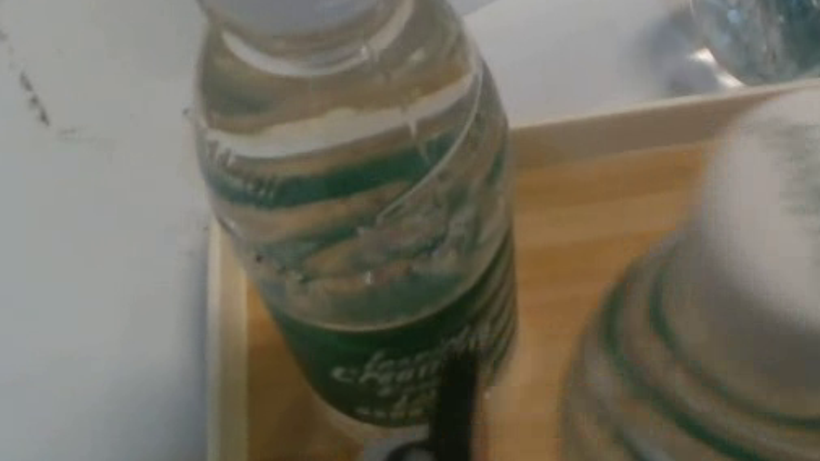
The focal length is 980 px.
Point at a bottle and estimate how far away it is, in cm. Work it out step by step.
Location: (351, 130)
Edges: (204, 172), (472, 46)
Size in pixels = sqrt((472 - 204)**2 + (172 - 46)**2) = 296 px
Actual size ~ 5.2 cm
Depth = focal length * actual size / size in pixels = 980 * 5.2 / 296 = 17.2 cm
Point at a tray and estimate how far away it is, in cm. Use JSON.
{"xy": [604, 180], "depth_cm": 33.8}
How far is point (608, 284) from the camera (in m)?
0.32
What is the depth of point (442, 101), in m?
0.17
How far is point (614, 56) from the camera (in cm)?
36.7
